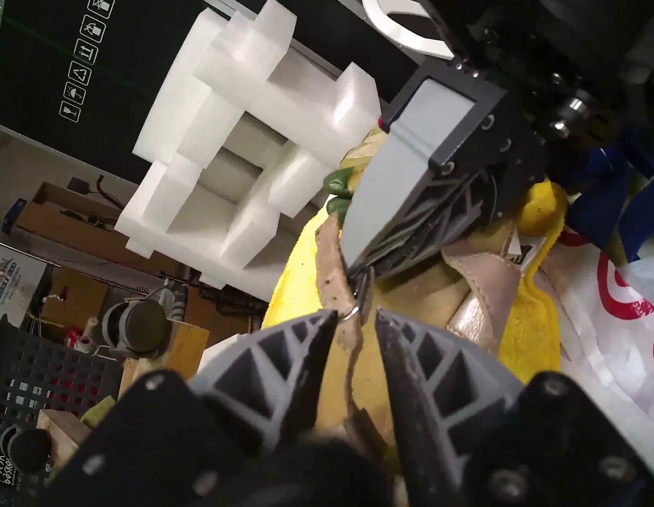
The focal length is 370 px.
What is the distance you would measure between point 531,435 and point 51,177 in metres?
3.408

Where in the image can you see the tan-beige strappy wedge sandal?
(480, 298)

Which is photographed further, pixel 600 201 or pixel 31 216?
pixel 31 216

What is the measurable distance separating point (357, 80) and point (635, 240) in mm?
888

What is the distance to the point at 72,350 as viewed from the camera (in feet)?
2.063

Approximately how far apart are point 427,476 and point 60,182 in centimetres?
337.0

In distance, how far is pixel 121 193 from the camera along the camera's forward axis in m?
2.585

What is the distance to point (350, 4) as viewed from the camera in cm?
90.3

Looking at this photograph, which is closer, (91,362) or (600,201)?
(600,201)

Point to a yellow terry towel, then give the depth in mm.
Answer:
[530, 344], 171 mm

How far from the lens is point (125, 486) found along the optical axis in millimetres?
58

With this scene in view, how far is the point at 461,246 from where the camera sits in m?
0.169

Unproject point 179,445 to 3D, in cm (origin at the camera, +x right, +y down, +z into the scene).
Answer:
(-2.7, 3.5, 6.6)

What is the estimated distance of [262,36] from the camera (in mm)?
714

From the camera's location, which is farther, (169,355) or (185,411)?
(169,355)

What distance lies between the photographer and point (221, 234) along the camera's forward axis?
3.930ft

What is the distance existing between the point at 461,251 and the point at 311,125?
703 millimetres

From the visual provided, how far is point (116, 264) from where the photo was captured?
7.862 ft

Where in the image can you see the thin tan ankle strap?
[328, 261]

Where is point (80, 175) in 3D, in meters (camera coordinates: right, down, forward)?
(-1.959, -0.589, 2.748)
